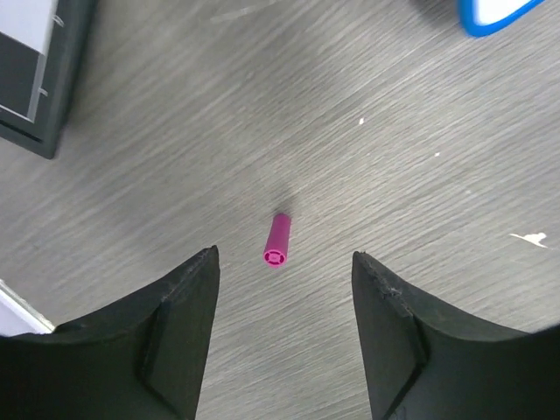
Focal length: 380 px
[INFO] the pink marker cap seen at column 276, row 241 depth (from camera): 7.9in
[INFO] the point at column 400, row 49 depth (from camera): 7.1in
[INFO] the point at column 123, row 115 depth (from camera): 8.2in
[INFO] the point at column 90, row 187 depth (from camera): 9.1in
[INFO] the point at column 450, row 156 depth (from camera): 7.9in
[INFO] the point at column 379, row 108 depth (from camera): 7.6in
